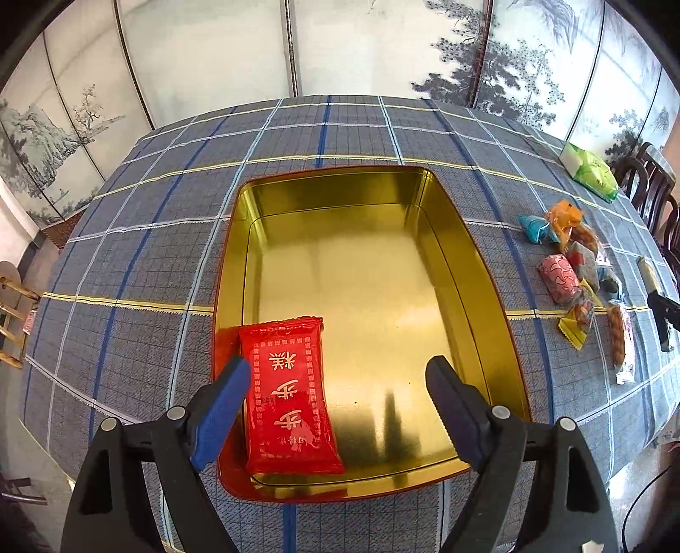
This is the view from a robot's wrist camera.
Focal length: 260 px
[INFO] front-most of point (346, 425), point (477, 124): point (346, 425)
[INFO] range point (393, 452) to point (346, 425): 1.5 inches
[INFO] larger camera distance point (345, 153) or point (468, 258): point (345, 153)
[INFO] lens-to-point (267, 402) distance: 5.9 inches
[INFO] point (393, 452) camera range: 5.8 inches
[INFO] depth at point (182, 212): 10.5 inches
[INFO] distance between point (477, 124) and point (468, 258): 16.2 inches
